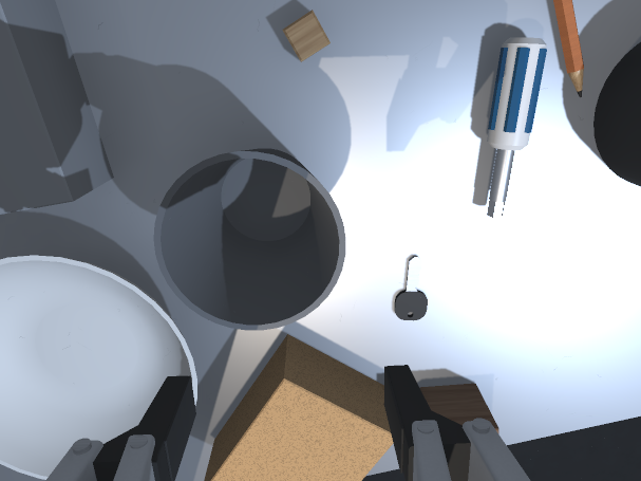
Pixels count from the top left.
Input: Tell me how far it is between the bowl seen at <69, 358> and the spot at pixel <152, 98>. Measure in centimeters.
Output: 18.4cm
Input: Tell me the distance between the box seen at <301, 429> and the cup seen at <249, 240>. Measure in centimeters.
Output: 11.9cm
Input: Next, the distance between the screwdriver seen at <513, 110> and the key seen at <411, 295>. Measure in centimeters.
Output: 12.8cm
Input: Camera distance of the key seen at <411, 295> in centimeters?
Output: 31.5cm
